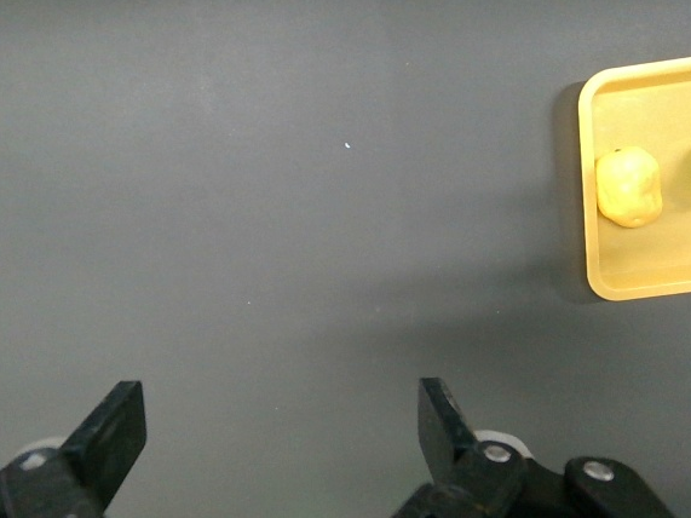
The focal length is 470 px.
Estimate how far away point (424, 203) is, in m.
0.56
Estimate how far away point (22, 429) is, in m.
0.62
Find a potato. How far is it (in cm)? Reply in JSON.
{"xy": [626, 188], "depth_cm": 50.5}
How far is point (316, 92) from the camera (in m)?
0.54
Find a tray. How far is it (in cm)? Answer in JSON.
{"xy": [648, 286], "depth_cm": 54.8}
